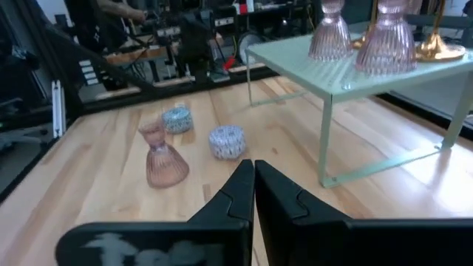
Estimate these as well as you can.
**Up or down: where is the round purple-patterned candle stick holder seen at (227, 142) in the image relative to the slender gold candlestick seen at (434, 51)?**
Down

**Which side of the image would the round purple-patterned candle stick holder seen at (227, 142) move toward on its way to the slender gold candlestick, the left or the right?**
Right

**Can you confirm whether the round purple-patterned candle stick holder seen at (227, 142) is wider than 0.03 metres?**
Yep

